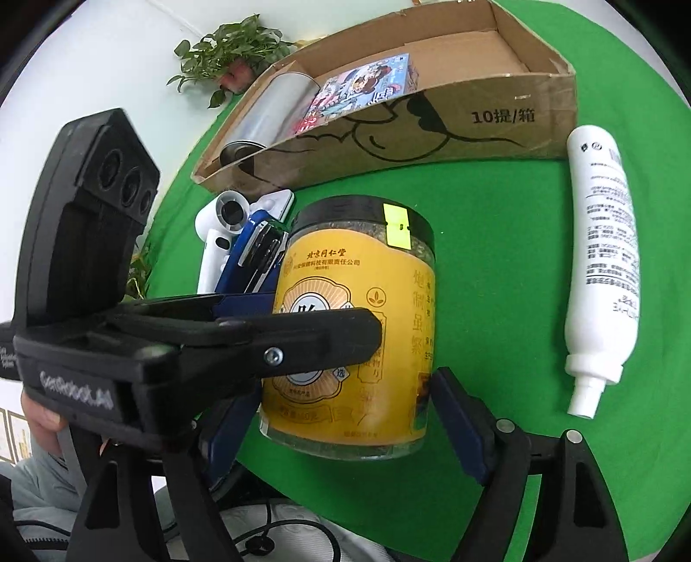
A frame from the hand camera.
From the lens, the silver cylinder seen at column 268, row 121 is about 0.285 metres away.
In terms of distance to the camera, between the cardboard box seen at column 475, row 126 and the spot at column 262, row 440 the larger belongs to the spot at column 262, row 440.
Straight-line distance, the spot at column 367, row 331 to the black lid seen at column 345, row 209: 0.051 metres.
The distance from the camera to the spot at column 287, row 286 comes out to 0.107 metres.
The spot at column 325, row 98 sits 0.311 metres from the camera.
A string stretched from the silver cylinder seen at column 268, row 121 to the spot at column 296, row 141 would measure 0.109 metres.
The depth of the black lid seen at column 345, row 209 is 0.105 metres.
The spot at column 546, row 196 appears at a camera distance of 0.152 metres.
